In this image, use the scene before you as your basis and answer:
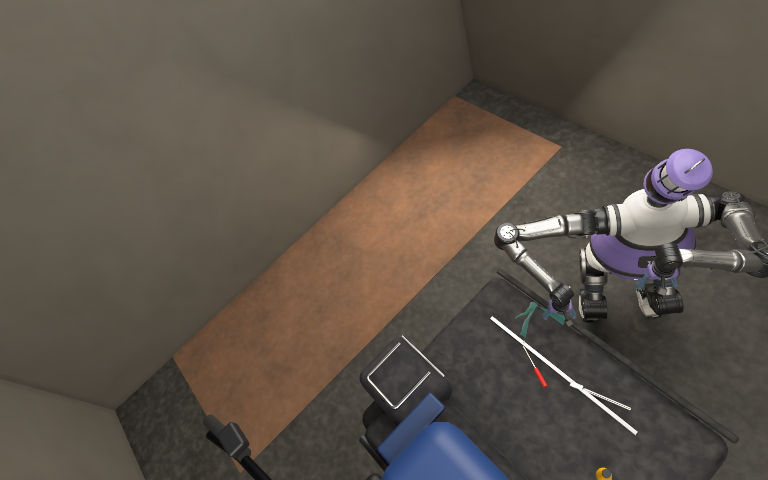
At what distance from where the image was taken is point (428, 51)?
11.911ft

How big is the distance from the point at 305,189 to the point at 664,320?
8.336ft

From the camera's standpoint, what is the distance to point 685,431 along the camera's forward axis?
1676 millimetres

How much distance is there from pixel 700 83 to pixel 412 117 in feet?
6.676

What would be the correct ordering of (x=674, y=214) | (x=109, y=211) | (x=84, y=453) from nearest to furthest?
(x=674, y=214), (x=109, y=211), (x=84, y=453)

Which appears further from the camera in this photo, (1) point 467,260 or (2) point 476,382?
(1) point 467,260

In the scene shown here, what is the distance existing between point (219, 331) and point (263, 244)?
29.44 inches

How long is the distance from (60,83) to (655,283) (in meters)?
3.094

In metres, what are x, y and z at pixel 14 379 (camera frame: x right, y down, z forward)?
(-2.250, 0.849, 2.817)

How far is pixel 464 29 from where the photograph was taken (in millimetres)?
3764

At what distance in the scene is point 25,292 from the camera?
2.583 m

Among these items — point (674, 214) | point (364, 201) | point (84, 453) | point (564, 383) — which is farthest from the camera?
point (364, 201)

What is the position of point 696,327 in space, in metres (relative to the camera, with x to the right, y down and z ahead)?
(1.763, 0.494, 2.609)

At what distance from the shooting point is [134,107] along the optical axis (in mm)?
2442

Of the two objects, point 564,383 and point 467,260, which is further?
point 467,260

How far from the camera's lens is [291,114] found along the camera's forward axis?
3.108 meters

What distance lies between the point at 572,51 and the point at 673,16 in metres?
0.726

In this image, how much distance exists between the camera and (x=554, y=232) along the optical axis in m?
1.906

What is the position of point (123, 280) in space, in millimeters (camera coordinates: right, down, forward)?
(-1658, 258, 2944)

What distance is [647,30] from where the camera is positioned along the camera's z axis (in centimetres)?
258.9

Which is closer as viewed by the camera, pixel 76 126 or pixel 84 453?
pixel 76 126

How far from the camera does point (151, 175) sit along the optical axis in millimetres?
2699

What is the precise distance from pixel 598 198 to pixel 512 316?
157.2 cm
